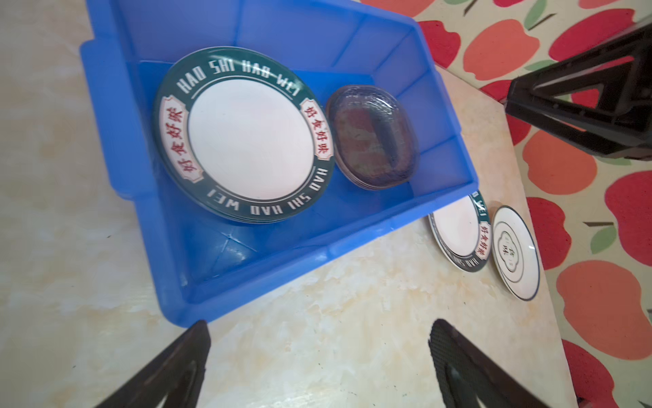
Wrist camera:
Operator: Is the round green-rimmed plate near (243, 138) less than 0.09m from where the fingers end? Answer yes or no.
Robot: No
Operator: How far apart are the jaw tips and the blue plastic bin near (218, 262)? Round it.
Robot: Approx. 0.16m
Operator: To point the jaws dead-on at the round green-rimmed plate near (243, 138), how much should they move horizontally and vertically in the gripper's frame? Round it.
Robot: Left 0.08m and up 0.04m
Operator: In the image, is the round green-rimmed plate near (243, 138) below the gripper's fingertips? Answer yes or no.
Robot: No
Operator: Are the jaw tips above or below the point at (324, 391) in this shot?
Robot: Above
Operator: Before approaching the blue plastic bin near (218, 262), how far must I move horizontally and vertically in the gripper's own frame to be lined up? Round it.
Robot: Left 0.10m and down 0.06m
